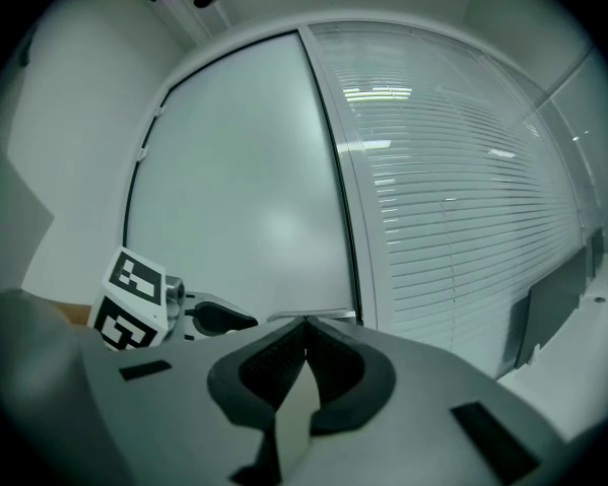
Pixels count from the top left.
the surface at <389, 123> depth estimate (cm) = 27
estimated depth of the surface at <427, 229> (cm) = 25
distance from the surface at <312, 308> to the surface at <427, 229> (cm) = 28
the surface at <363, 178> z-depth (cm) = 27
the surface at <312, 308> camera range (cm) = 29
